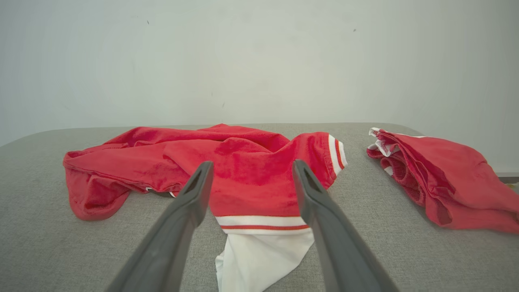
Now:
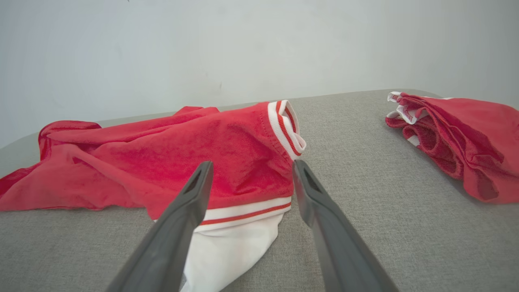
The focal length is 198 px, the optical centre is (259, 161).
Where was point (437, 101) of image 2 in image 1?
[409, 139]
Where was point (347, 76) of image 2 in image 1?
[340, 107]
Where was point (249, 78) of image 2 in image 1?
[252, 101]
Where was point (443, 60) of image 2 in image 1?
[427, 100]
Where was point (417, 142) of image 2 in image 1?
[391, 172]
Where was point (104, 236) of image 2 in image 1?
[112, 232]
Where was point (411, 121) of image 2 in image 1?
[386, 154]
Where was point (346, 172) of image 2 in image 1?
[329, 193]
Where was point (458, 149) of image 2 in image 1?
[422, 181]
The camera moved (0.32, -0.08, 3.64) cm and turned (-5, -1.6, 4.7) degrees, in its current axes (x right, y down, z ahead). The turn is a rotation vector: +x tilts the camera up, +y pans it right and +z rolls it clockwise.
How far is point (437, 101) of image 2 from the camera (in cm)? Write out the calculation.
In image 1: (409, 139)
Lens distortion: too large to triangulate
Depth ≈ 21.6 cm
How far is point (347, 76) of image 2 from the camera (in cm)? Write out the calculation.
In image 1: (340, 107)
Lens distortion: small
Without the rotation = (340, 107) rotated by (5, 1.6, -4.7) degrees = (343, 80)
Disparity in x = 343 − 347 = -4 px, too small to triangulate
Depth ≈ 57.2 cm
